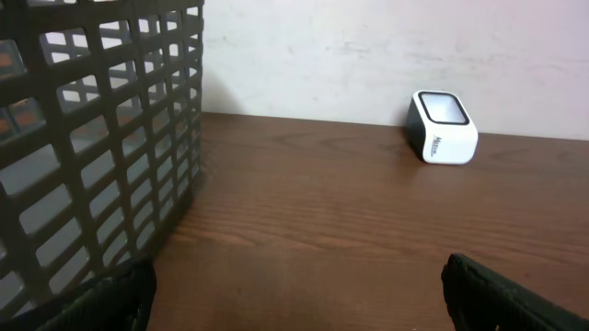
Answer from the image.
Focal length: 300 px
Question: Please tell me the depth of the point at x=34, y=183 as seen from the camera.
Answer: 13.6 cm

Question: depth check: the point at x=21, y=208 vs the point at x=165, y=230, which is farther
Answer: the point at x=165, y=230

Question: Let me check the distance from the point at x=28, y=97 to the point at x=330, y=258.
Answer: 27.3 cm

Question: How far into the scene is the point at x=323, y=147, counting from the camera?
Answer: 52.1 cm

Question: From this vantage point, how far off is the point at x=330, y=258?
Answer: 31.5 cm

